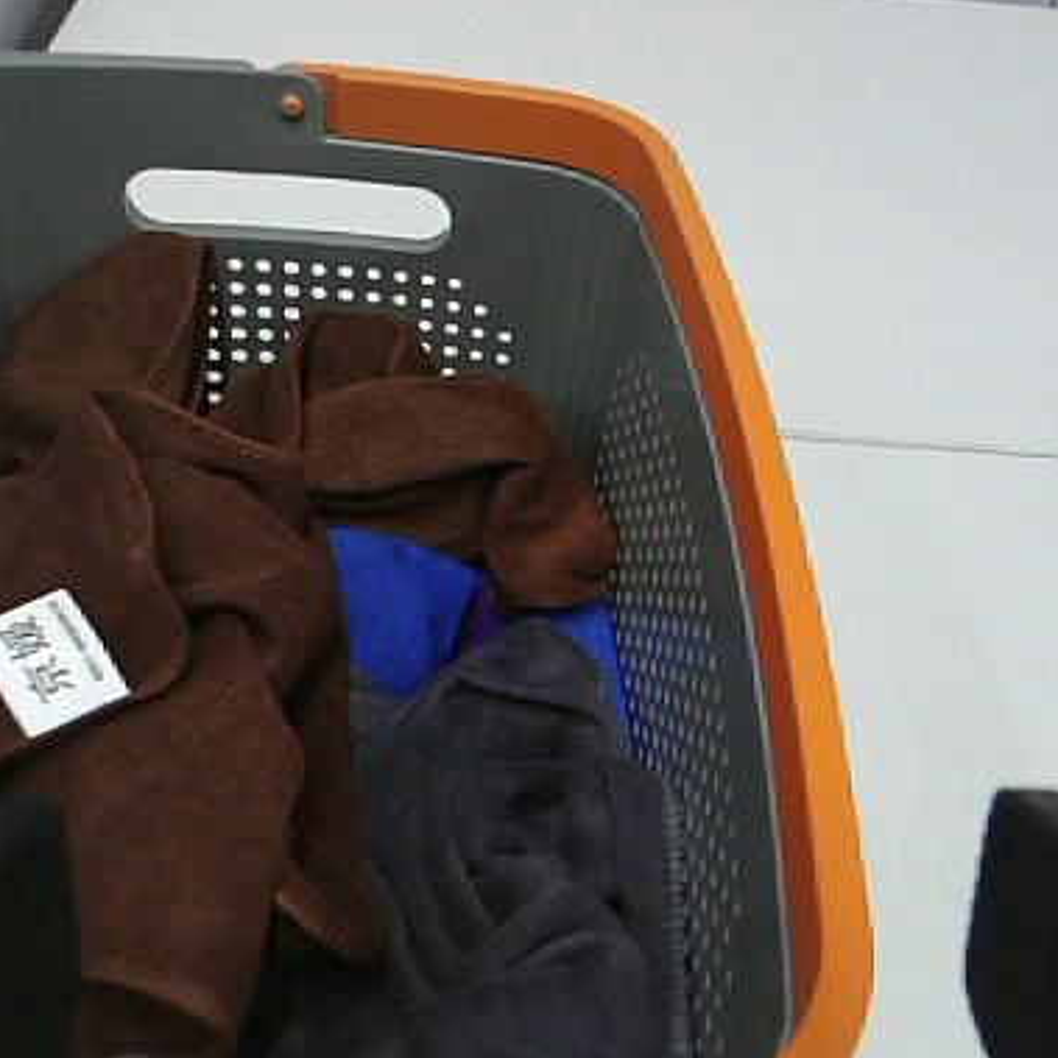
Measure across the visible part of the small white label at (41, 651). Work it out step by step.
True span ~ 3.3 cm
Edges: (19, 606), (74, 716)
Span in the image = sqrt((74 - 19)**2 + (716 - 606)**2) = 123 px
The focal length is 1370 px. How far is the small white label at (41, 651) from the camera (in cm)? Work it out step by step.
Distance = focal length * true span / span in the image = 1370 * 3.3 / 123 = 36.8 cm
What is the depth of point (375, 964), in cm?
33.9
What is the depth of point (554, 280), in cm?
51.1
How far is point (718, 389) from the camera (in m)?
0.374
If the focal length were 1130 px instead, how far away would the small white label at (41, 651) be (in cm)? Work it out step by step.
Distance = focal length * true span / span in the image = 1130 * 3.3 / 123 = 30.3 cm
